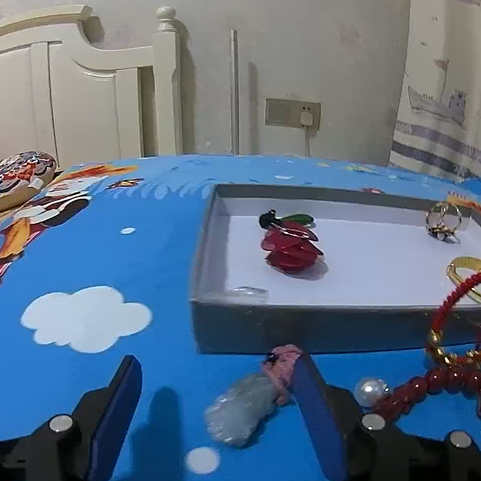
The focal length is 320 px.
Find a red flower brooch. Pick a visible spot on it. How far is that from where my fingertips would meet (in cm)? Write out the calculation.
Where the fingertips would meet: at (217, 366), depth: about 13.1 cm
Red flower brooch: at (288, 241), depth: about 20.2 cm
Ahead = object depth - fingertip depth = 20.2 - 13.1 = 7.1 cm
Right of the fingertips: about 4.6 cm
Down from the fingertips: about -6.3 cm
Total distance = sqrt(ahead^2 + right^2 + down^2) = sqrt(7.1^2 + 4.6^2 + (-6.3)^2) = 10.5 cm
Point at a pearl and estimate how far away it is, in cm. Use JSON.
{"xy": [371, 389], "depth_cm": 12.0}
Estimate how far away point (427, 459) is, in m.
0.062
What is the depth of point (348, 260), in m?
0.223
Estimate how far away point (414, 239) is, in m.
0.253
